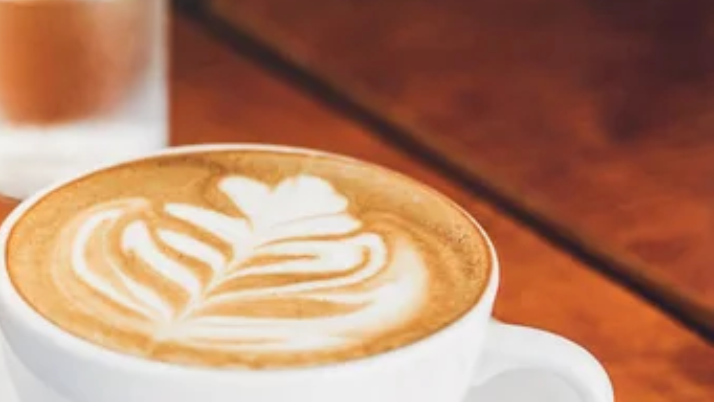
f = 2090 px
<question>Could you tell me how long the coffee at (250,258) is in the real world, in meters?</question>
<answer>0.096 meters</answer>
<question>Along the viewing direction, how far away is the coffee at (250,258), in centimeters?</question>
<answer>41.7 centimeters</answer>
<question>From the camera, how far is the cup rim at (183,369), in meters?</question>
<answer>0.377 meters</answer>
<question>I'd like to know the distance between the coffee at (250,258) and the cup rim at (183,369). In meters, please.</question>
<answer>0.049 meters</answer>
